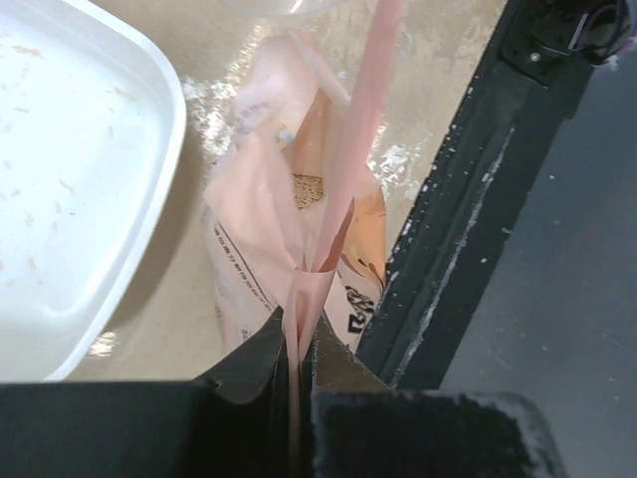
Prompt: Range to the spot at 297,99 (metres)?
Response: 0.180 m

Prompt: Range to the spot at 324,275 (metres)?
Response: 0.096 m

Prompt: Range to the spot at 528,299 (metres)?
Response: 0.424 m

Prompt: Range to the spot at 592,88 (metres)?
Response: 0.429 m

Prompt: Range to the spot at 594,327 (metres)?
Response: 0.446 m

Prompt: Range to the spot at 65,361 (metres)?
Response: 0.262 m

